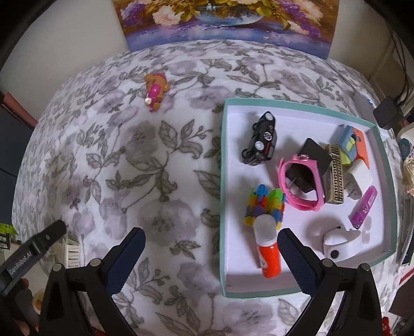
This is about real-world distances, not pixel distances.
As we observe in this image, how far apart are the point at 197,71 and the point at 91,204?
0.302 m

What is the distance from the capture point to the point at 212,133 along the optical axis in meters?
0.209

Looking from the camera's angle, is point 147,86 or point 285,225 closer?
point 285,225

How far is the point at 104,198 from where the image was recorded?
0.199 meters

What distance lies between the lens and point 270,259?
0.416 ft

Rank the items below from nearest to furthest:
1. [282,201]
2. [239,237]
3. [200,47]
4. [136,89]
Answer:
[282,201], [239,237], [136,89], [200,47]

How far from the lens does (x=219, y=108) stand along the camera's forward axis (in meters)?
0.220

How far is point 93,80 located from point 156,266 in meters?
0.538

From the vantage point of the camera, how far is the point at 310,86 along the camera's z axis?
0.222 m

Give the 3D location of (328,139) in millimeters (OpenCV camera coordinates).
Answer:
(182, -65, 187)

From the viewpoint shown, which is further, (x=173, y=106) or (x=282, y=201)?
(x=173, y=106)

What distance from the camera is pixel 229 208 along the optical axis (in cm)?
17.7

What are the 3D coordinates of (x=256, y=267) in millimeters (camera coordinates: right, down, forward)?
(52, 96, 155)

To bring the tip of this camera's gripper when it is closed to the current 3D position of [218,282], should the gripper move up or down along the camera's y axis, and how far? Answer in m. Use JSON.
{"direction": "down", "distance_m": 0.078}

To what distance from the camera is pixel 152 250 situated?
0.173 m

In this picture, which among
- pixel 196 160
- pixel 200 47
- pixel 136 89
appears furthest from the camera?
pixel 200 47

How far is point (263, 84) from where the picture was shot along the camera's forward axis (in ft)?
0.749

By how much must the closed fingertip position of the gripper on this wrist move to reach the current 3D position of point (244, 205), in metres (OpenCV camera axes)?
(0.038, -0.010, 0.047)

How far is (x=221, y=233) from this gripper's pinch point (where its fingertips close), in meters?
0.026

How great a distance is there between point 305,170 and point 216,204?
108 mm

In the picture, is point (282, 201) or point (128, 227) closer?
point (282, 201)

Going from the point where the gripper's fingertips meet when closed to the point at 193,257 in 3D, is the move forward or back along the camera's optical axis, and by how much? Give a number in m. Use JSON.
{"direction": "forward", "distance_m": 0.038}

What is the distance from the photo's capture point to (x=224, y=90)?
0.229m

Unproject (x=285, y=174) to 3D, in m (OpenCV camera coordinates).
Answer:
(0.089, -0.009, 0.173)

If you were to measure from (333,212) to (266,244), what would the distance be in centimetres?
12.2

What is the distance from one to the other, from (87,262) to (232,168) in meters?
0.266

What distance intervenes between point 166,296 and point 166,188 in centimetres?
14.0
